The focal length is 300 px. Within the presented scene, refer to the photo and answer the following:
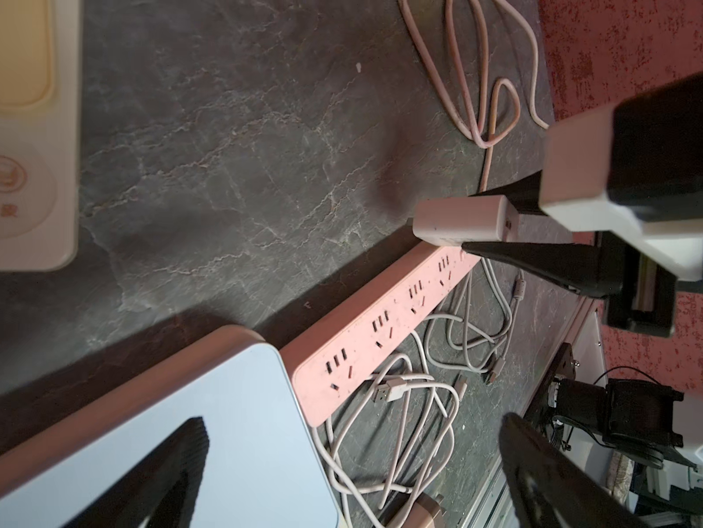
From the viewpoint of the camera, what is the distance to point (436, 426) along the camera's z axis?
29.5 cm

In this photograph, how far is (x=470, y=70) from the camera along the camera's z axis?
1.137ft

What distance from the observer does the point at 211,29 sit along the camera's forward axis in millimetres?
170

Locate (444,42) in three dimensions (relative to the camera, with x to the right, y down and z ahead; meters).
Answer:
(0.100, -0.221, 0.314)

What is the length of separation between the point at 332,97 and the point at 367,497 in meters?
0.294

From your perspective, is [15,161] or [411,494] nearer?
[15,161]

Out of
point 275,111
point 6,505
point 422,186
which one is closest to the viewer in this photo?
point 6,505

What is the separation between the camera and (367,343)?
0.203 metres

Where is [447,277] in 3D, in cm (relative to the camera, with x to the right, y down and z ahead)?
(8.5, 1.1, 26.1)

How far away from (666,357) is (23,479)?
36.22 inches

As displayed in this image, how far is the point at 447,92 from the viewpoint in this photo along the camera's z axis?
31.6cm

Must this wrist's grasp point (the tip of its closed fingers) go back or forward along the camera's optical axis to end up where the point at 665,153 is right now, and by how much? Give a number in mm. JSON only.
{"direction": "back", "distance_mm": 17}

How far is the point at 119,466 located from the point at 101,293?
70mm

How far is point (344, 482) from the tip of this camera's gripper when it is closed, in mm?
149

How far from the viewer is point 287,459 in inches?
6.26

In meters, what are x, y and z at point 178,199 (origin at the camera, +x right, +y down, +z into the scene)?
(-0.092, -0.032, 0.158)

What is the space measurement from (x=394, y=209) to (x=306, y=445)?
0.181 m

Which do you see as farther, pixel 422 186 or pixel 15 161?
pixel 422 186

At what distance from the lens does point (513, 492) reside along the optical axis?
0.087m

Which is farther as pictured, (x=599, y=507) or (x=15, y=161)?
(x=15, y=161)

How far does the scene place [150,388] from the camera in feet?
0.416

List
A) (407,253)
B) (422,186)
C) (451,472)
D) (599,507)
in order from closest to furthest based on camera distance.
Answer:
(599,507)
(407,253)
(422,186)
(451,472)

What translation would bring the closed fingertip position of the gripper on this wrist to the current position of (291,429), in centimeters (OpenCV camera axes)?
(-3.3, 3.4, 6.5)

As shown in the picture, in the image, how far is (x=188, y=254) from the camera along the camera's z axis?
0.528 ft

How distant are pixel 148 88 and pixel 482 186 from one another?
12.95 inches

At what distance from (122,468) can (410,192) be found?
254 millimetres

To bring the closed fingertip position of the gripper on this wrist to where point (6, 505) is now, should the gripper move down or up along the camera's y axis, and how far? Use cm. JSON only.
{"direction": "down", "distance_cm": 2.3}
